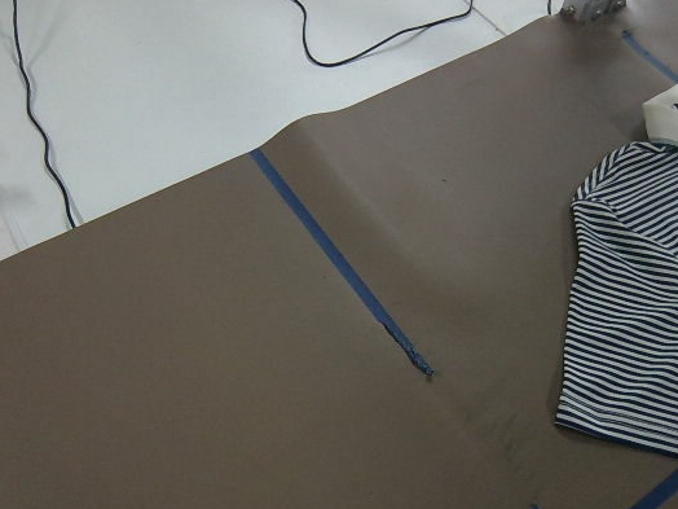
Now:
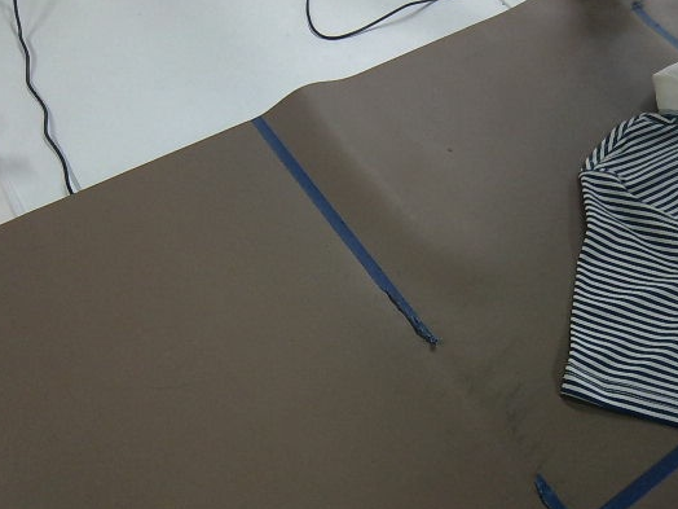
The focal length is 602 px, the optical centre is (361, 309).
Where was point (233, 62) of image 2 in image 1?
[231, 91]
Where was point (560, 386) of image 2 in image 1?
[555, 416]
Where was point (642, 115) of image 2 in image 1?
[632, 144]
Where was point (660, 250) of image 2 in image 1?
[651, 279]
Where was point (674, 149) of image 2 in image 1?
[664, 177]
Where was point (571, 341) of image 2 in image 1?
[564, 370]
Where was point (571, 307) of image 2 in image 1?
[564, 337]
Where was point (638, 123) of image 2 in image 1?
[629, 152]
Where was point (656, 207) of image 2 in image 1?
[646, 236]
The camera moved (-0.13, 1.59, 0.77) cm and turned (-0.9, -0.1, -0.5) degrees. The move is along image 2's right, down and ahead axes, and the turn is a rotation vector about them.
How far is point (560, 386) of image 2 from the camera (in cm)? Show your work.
Same point in image 1: (555, 416)
Lens distortion: small
Without the rotation = (555, 416) rotated by (0.9, 0.1, 0.5) degrees = (555, 408)
Parallax in y = 408 - 386 = 22 px
Pixels from centre = 408 - 309 = 99 px
Depth = (focal length * move down - pixels from centre * move ahead) / parallax = (602 * 1.59 - 99 * 0.77) / 22 = (957.18 - 76.23) / 22 = 880.95 / 22 = 40.0 cm
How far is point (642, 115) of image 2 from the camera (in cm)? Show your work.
Same point in image 1: (632, 144)
Lens distortion: small
Without the rotation = (632, 144) rotated by (0.9, 0.1, 0.5) degrees = (636, 136)
Parallax in y = 136 - 115 = 21 px
Pixels from centre = 136 - 309 = -173 px
Depth = (focal length * move down - pixels from centre * move ahead) / parallax = (602 * 1.59 - (-173) * 0.77) / 21 = (957.18 - (-133.21)) / 21 = 1090.39 / 21 = 51.9 cm
